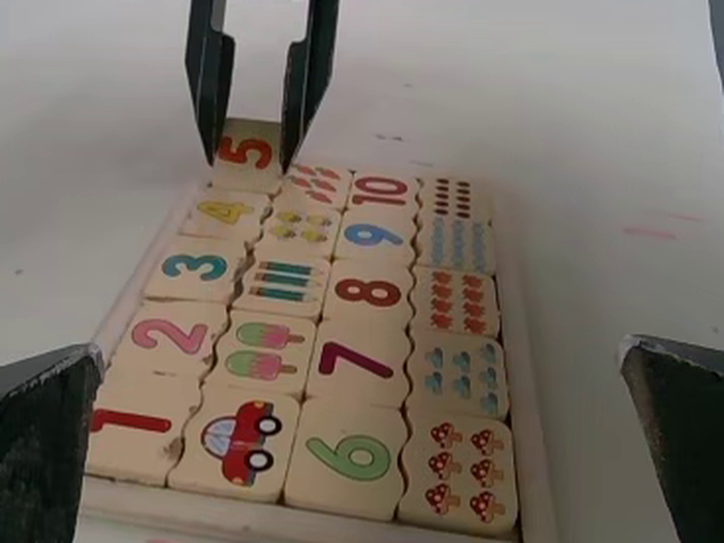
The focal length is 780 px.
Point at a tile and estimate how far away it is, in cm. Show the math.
Pixel: (345, 459)
Opposite edges: (293, 450), (398, 466)
Size in pixels = √((398 - 293)² + (466 - 450)²) = 106 px
True size ≈ 2.7 cm
Depth = focal length · true size / size in pixels = 780 · 2.7 / 106 = 19.9 cm
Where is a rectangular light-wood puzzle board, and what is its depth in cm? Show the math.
Pixel: (319, 386)
Opposite edges: (114, 308), (533, 378)
Size in pixels = √((533 - 114)² + (378 - 308)²) = 425 px
True size ≈ 12.9 cm
Depth = focal length · true size / size in pixels = 780 · 12.9 / 425 = 23.7 cm
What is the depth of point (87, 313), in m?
0.245
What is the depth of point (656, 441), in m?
0.094
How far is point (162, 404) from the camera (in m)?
0.208
